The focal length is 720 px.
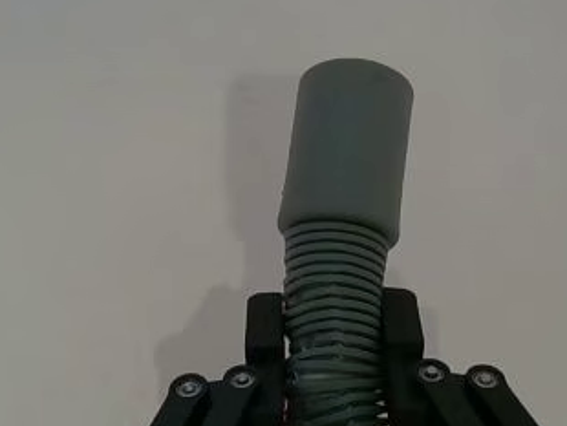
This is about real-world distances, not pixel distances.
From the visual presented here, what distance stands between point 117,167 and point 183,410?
14.2 centimetres

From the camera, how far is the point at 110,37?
0.924ft

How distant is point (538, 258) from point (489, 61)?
3.44 inches

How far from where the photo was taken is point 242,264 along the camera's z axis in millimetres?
262

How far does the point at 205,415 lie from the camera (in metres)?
0.147

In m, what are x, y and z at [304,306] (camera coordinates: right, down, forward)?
(0.005, 0.021, 0.163)

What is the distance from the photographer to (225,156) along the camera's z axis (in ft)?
0.905

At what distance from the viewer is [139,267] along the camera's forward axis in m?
0.255

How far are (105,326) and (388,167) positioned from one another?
0.401 ft

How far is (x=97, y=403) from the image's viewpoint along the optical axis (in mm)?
234

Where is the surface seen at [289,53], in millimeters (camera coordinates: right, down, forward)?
(3, -64, 294)

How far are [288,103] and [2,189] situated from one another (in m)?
0.111

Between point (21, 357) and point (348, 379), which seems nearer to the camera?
point (348, 379)

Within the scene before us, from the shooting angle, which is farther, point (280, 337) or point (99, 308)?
point (99, 308)

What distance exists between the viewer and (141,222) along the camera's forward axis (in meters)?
0.261

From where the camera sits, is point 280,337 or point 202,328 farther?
point 202,328

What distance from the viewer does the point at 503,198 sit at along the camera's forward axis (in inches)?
11.34

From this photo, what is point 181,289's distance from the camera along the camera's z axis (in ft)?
0.835

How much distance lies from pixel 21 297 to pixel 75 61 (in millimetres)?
93

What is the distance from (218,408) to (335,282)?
39mm

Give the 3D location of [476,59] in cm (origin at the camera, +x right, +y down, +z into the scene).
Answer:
(8.2, -6.5, 30.6)
